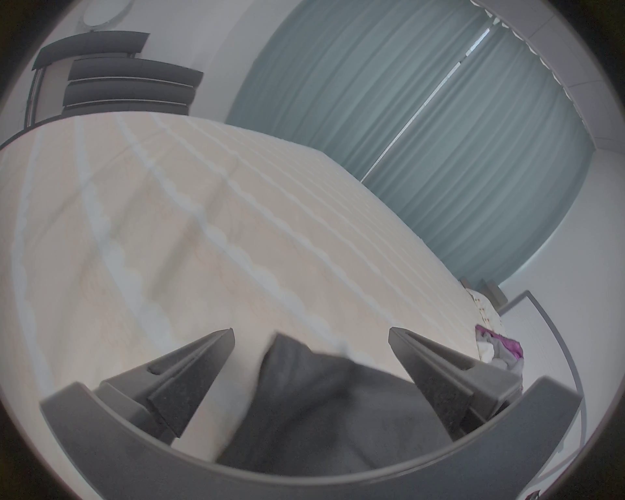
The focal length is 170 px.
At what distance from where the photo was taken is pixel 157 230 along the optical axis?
9.8cm

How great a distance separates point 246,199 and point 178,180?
0.080m

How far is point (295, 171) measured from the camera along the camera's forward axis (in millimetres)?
372

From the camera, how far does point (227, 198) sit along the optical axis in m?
0.170

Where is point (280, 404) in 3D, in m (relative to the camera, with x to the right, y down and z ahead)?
(-0.017, 0.084, 0.071)

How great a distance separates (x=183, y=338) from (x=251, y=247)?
9.0cm

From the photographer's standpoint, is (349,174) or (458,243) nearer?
(349,174)

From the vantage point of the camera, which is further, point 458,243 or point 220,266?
point 458,243

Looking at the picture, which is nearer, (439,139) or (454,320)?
(454,320)

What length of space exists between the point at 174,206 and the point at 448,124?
163.2 cm

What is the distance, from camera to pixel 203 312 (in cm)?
8.7

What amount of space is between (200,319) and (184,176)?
159 mm

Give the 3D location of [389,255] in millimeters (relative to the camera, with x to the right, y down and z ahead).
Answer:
(171, 13, 348)

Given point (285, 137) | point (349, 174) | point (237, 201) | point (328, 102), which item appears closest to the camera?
point (237, 201)

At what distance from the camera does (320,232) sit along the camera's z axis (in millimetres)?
235

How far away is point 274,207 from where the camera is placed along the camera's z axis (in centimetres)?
21.1

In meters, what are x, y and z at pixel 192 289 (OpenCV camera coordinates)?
(-0.075, 0.025, 0.091)

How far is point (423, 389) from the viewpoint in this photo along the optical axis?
0.053 meters

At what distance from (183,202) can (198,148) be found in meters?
0.151

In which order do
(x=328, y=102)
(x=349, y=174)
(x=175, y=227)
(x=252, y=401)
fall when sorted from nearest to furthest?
1. (x=252, y=401)
2. (x=175, y=227)
3. (x=349, y=174)
4. (x=328, y=102)

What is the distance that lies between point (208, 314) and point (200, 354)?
1.38 inches

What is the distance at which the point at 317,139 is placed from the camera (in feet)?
4.253

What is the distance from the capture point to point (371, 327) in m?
0.161
